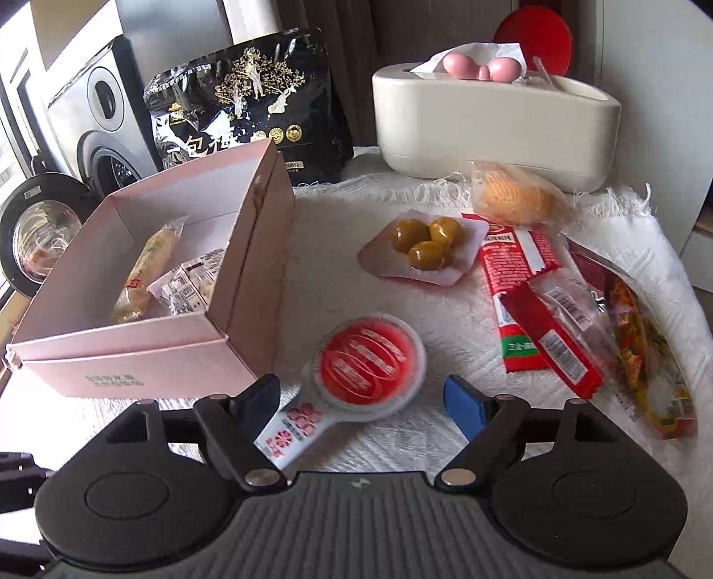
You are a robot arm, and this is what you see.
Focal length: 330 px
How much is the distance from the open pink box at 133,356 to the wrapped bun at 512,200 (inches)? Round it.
Approximately 10 inches
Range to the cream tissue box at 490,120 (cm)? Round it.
Approximately 23 centimeters
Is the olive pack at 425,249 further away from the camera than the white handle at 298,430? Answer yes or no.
Yes
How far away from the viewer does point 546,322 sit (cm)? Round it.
Approximately 16 centimeters
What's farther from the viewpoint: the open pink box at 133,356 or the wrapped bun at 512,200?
The wrapped bun
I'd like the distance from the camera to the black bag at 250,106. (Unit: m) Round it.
Approximately 0.29 meters
